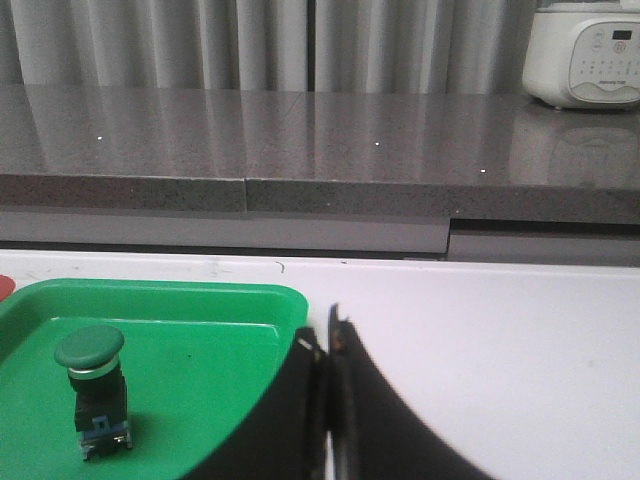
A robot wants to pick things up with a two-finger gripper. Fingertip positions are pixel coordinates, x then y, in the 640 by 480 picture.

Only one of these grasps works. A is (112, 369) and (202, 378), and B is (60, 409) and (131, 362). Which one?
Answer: B

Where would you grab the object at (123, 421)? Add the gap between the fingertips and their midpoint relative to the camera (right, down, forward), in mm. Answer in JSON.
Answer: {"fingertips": [[42, 398], [147, 367]], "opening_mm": 60, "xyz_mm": [-136, 95, 308]}

